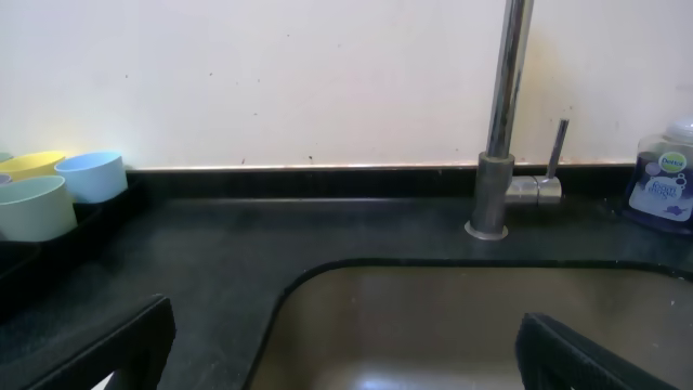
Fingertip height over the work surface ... 0.166 metres.
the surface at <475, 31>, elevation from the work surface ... 0.217 metres.
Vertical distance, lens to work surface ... 0.241 metres.
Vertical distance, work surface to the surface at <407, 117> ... 0.114 metres.
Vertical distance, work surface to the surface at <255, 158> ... 0.062 metres.
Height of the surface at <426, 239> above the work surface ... 0.000 metres.
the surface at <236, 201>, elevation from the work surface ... 0.000 metres.
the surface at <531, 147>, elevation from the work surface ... 0.064 metres.
